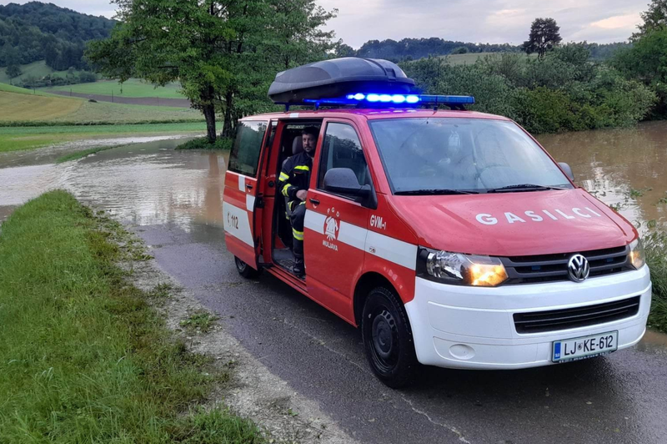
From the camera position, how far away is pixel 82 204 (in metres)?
13.2

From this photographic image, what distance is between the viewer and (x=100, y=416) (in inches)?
140

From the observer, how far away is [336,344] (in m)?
5.04

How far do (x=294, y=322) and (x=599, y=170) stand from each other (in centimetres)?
1386

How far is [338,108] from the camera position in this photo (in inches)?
209

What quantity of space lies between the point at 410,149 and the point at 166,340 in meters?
2.59

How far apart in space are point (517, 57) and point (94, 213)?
3205 cm

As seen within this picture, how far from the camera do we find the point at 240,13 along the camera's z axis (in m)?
30.4

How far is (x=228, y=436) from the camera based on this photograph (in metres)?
3.42

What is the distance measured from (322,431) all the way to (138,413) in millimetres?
1119

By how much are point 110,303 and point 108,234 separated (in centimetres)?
438

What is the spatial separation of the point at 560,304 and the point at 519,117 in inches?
1220

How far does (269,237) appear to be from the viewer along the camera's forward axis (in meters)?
6.37

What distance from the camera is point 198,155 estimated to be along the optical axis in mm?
26922

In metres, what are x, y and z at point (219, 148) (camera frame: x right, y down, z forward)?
(-5.88, -3.77, 30.23)

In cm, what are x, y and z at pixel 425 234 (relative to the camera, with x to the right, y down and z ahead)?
(58, 8, 366)

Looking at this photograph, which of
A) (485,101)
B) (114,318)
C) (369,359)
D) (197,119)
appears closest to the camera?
(369,359)

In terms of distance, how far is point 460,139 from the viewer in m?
4.69

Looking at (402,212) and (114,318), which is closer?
(402,212)

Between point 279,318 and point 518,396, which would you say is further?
point 279,318

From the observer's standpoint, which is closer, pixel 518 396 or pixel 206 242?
pixel 518 396

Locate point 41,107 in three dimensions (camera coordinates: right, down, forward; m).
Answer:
(-39.67, -15.56, 79.38)

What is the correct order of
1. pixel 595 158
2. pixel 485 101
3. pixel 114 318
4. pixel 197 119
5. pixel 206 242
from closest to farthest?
pixel 114 318 < pixel 206 242 < pixel 595 158 < pixel 485 101 < pixel 197 119
